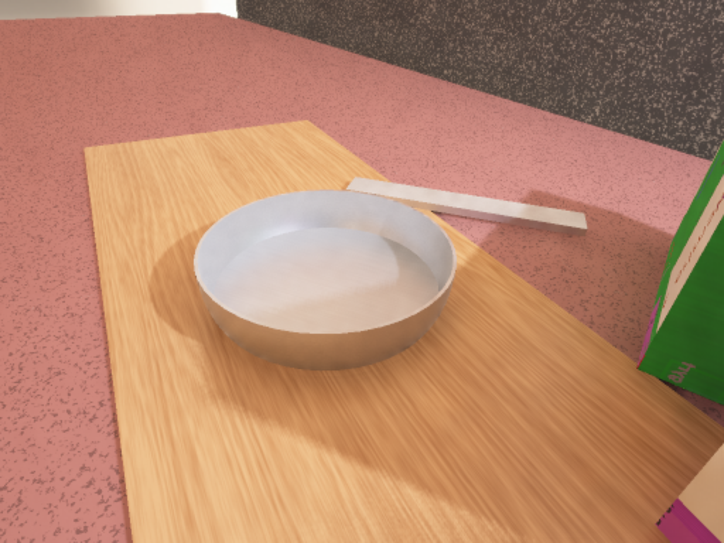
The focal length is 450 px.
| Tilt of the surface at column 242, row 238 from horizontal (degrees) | 76 |
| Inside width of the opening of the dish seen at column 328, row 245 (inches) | 5.4 |
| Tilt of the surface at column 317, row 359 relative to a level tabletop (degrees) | 77 |
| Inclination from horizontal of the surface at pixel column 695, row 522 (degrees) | 90 |
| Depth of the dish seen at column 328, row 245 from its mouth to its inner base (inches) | 1.0 |
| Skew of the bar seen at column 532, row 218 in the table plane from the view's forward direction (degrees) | 75 |
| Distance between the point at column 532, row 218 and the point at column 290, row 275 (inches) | 7.3 |
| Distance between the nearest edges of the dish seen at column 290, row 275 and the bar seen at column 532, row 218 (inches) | 1.9 |
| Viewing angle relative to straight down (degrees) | 54 |
